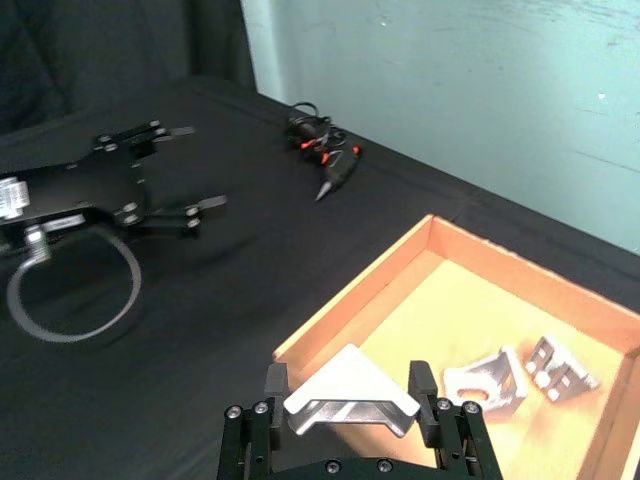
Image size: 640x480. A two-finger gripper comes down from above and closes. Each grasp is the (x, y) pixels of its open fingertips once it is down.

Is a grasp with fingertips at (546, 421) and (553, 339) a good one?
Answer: Yes

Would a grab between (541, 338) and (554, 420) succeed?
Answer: Yes

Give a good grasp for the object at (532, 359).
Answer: [[509, 360], [603, 397]]

